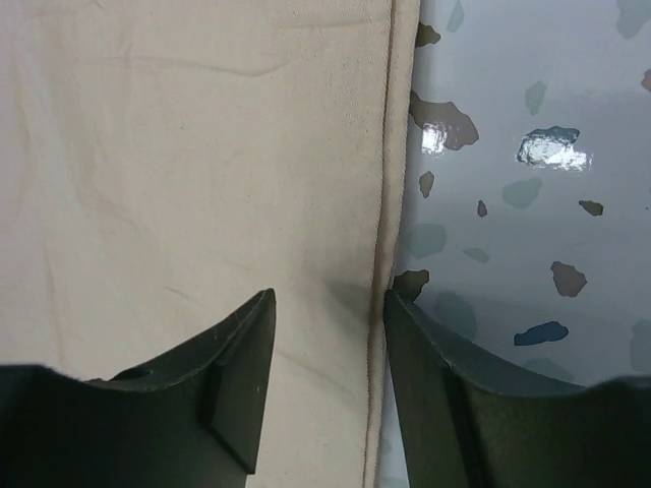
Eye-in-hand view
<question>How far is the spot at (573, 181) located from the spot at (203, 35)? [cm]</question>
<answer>It's about 15.5 centimeters.</answer>
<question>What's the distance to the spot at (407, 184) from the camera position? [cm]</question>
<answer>Estimated at 13.6 centimeters.</answer>
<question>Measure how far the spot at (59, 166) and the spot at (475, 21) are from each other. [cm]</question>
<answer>I get 28.4 centimeters.</answer>
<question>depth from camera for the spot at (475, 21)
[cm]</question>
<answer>The spot at (475, 21) sits about 11.4 centimeters away.</answer>
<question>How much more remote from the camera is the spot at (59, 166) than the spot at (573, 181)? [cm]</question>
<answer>Roughly 16.7 centimeters farther from the camera.</answer>
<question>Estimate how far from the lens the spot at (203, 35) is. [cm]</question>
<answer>It's 17.0 centimeters away.</answer>
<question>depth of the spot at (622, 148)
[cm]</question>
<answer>The camera is 10.2 centimeters from the spot at (622, 148).</answer>
